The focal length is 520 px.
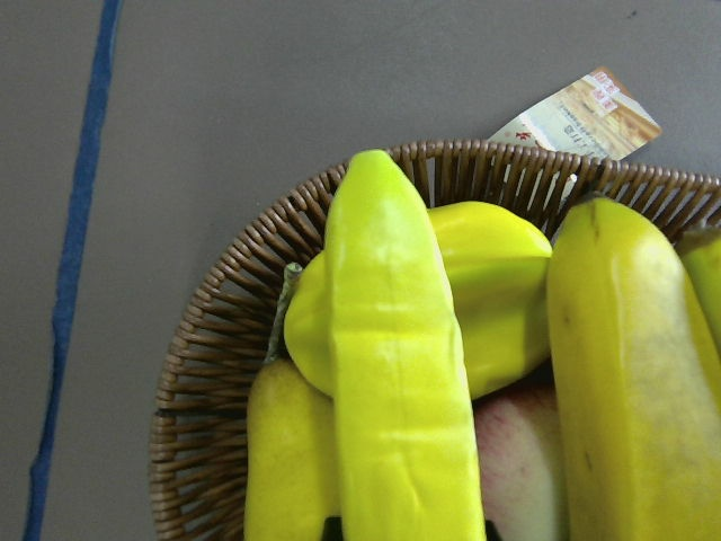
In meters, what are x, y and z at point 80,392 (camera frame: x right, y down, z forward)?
(-0.128, 0.057, 0.236)

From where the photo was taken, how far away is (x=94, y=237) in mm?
240

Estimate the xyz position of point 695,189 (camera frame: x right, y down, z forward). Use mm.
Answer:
(128, -30, 199)

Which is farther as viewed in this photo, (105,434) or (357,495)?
(105,434)

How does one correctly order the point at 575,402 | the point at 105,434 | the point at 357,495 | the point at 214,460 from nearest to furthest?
the point at 357,495
the point at 575,402
the point at 214,460
the point at 105,434

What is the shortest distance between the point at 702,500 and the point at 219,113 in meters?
0.229

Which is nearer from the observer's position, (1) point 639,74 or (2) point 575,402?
(2) point 575,402

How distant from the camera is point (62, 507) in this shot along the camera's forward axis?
0.765ft

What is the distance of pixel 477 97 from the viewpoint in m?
0.245

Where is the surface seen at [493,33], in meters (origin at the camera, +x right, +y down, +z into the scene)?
(0.063, -0.112, 0.247)

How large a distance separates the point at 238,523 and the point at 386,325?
0.135 meters

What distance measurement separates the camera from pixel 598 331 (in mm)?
139

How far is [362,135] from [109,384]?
16.3cm

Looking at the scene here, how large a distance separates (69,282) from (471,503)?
20.8 centimetres

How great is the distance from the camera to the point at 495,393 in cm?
17.2

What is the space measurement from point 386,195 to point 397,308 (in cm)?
3.0

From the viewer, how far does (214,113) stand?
243 mm

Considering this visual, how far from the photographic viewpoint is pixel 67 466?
0.234m

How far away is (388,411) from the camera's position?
0.113 m

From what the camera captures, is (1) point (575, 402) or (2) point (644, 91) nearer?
(1) point (575, 402)

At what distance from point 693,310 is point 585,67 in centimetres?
15.4

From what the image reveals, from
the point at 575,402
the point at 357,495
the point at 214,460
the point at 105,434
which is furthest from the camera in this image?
the point at 105,434

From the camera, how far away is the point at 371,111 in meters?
0.244
